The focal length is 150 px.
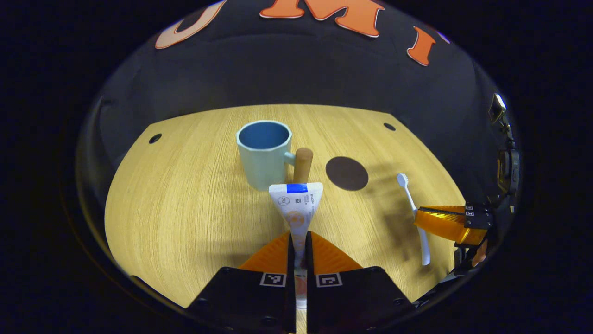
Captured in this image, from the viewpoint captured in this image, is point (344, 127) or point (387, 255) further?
point (344, 127)

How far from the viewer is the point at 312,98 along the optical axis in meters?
0.496

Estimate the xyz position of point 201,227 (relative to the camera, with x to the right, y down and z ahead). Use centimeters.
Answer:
(-15.7, 10.7, 19.2)

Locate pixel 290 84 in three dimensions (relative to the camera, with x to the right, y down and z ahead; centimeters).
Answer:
(-2.0, -34.2, 44.2)

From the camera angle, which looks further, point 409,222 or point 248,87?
point 248,87

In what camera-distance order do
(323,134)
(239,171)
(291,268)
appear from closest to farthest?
(291,268) < (239,171) < (323,134)

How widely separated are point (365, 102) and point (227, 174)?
596 mm

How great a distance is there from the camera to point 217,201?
230 millimetres

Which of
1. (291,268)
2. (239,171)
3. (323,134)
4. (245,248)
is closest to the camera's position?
(291,268)

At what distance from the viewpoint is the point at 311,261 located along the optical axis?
0.294 ft

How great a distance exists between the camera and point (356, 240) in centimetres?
20.4

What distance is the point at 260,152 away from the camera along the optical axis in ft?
0.586

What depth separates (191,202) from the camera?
0.217 meters

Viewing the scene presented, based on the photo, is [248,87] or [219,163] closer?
[219,163]

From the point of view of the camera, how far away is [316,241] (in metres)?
0.122

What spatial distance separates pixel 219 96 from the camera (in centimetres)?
42.4

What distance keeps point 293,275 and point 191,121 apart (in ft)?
1.823

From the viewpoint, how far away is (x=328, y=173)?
11.61 inches

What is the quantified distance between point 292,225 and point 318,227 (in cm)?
10.7

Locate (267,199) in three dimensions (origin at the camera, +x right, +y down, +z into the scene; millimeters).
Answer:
(-50, 56, 245)

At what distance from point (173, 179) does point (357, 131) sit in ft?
1.728

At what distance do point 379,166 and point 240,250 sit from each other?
13.96 inches

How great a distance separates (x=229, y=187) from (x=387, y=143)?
0.462 m
